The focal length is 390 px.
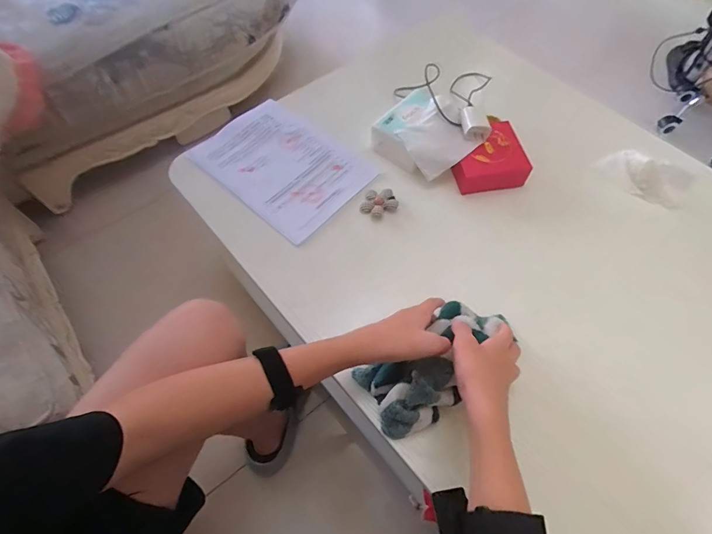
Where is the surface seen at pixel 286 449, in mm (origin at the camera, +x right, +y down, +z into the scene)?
(-143, 377, 801)

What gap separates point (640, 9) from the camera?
1.668 metres

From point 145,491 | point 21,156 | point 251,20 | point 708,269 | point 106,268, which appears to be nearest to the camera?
point 145,491

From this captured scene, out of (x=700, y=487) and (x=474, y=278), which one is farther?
(x=474, y=278)

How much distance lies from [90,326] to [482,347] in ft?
3.971

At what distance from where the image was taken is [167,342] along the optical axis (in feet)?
1.463

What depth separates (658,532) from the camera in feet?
1.527

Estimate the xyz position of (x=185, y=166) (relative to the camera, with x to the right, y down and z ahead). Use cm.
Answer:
(-29.4, -17.4, 67.1)

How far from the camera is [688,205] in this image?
647mm

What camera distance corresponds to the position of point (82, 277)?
1.123 m

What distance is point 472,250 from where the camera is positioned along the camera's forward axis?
0.679 metres

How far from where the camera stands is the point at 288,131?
0.726 metres

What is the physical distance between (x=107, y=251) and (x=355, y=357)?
100.3 centimetres

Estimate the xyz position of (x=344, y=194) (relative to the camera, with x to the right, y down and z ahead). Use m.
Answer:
(-0.021, -0.124, 0.670)

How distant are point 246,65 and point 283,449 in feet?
3.240

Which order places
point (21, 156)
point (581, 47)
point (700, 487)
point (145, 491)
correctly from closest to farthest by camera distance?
1. point (145, 491)
2. point (700, 487)
3. point (21, 156)
4. point (581, 47)

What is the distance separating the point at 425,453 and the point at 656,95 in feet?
5.035

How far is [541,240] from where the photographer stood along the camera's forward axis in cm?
67.2

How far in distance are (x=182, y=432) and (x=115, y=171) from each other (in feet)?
2.939

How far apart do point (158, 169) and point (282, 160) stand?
54.5cm

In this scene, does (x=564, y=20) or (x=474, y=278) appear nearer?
(x=474, y=278)

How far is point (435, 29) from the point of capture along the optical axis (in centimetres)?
126.1
